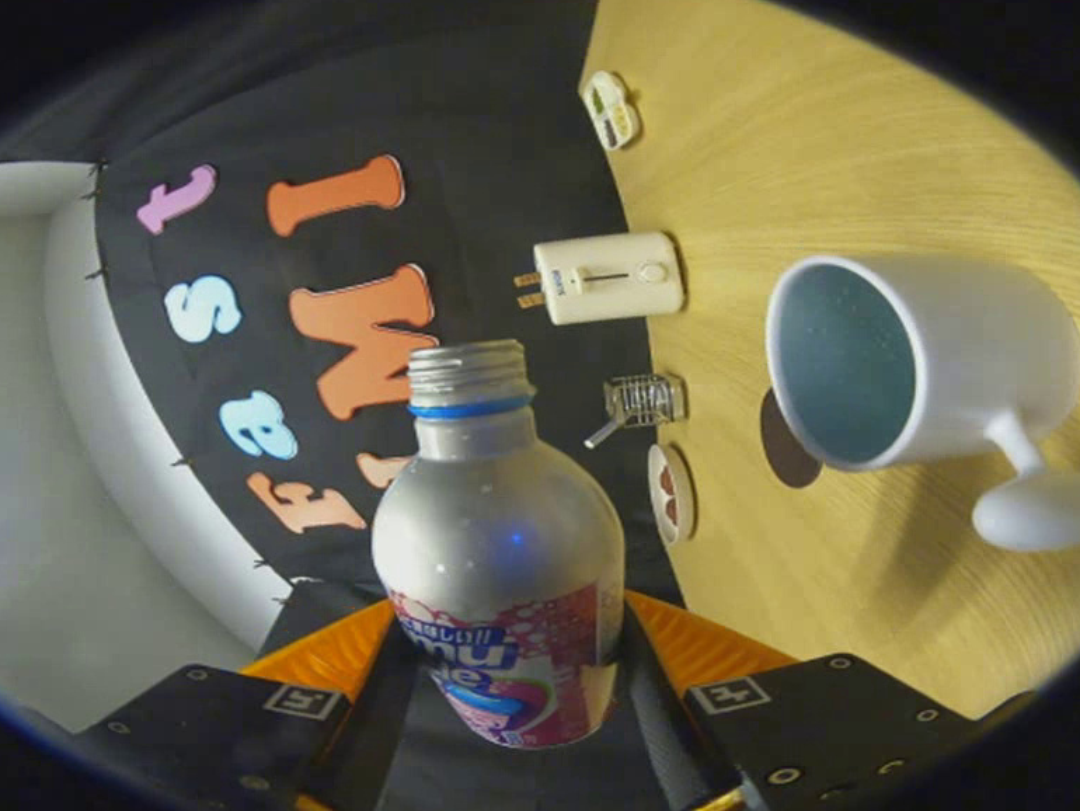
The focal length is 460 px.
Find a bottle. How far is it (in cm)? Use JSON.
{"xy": [498, 549], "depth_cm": 9.5}
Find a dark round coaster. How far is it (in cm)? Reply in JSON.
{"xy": [791, 462], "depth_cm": 31.6}
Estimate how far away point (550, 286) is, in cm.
49.7
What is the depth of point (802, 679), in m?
0.066
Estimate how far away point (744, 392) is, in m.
0.387
